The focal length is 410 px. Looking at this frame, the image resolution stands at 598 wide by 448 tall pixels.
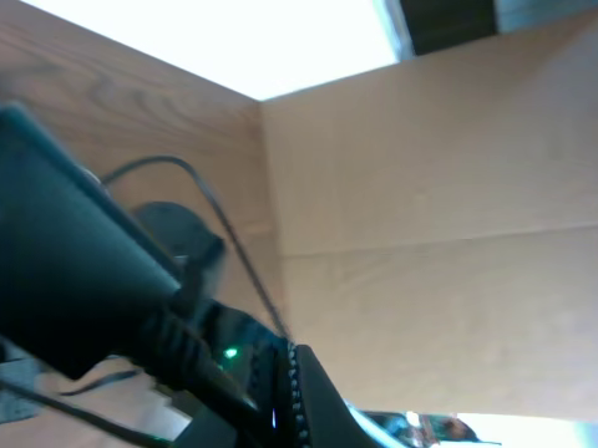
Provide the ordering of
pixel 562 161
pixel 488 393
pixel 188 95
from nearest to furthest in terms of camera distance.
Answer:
pixel 188 95 < pixel 562 161 < pixel 488 393

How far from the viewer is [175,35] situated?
61.9cm

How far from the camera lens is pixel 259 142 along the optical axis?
1.025 meters

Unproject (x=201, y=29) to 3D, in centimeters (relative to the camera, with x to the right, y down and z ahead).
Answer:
(-15.2, -30.2, 61.6)

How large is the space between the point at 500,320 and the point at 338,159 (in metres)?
0.507

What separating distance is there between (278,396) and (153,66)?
704 millimetres

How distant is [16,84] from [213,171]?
1.324ft

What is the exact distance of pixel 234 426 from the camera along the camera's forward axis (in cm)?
6.0

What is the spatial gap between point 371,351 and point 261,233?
401 mm

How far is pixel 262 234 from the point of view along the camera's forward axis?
97.6 cm

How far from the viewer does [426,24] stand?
2.858 ft

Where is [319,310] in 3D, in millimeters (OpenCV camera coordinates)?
(50, 222, 1046)

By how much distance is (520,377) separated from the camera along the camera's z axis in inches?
35.46

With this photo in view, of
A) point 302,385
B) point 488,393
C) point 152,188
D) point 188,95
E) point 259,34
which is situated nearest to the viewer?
point 302,385

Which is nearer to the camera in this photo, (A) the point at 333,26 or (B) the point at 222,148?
(A) the point at 333,26

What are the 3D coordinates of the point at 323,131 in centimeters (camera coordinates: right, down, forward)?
(5.7, -22.6, 99.2)

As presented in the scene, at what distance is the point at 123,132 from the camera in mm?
581

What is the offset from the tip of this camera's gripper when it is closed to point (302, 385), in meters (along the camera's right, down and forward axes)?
(0.007, -0.005, -0.023)

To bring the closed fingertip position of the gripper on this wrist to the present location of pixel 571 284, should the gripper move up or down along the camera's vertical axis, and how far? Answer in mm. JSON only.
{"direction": "down", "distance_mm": 88}

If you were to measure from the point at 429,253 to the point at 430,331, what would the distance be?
0.606ft

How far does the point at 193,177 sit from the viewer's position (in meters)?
0.737

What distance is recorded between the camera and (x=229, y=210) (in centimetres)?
84.6

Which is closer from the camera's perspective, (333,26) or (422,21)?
(333,26)

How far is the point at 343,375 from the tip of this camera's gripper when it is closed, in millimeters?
1018

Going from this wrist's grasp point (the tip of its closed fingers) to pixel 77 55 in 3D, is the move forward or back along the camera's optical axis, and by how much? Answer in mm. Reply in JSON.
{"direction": "forward", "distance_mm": 422}

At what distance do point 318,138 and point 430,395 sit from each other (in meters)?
0.669
